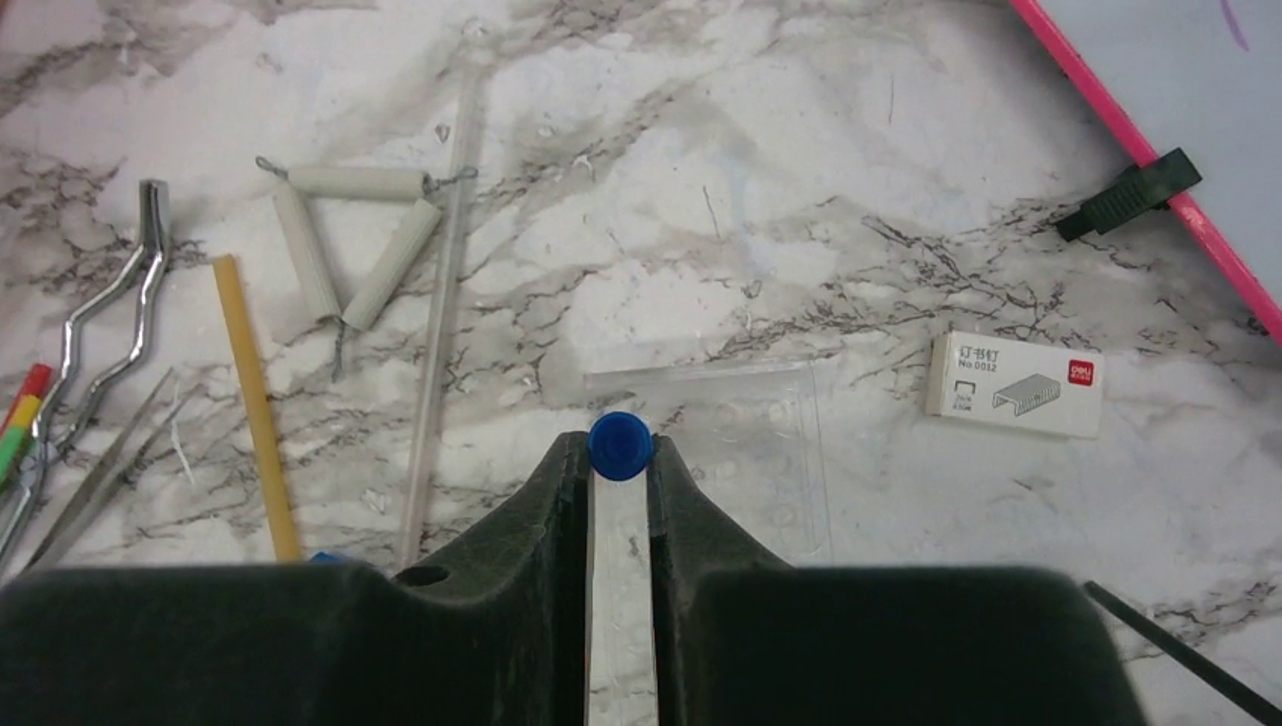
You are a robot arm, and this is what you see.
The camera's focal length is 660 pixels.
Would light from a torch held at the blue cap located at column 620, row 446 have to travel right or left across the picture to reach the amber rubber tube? left
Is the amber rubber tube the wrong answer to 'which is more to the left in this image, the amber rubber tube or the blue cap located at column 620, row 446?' no
